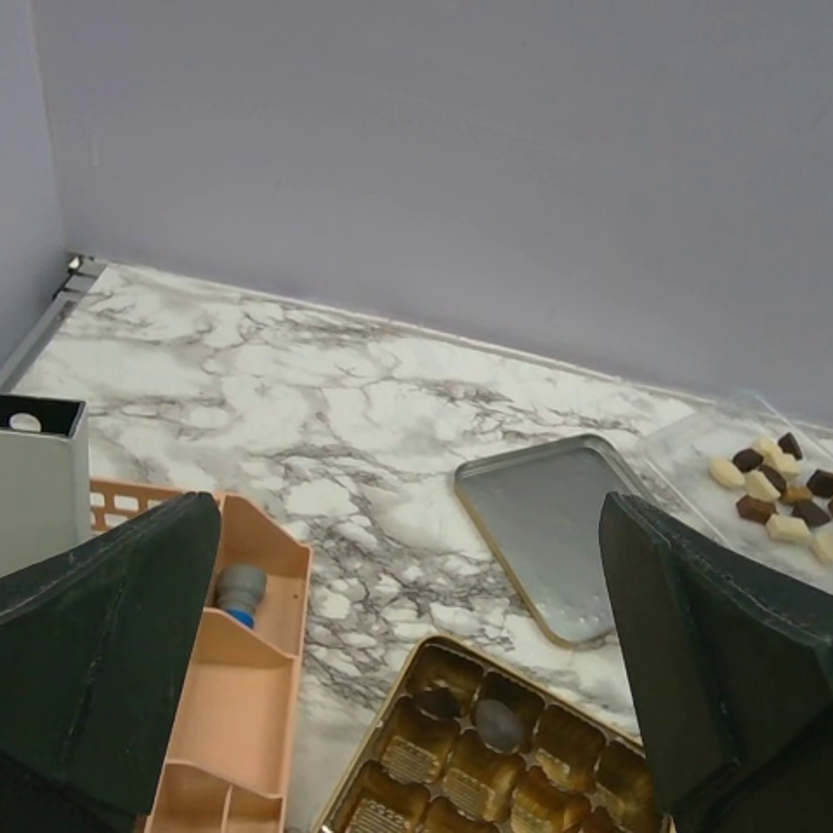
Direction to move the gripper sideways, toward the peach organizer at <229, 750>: left.
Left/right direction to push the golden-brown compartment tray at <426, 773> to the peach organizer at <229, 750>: left.
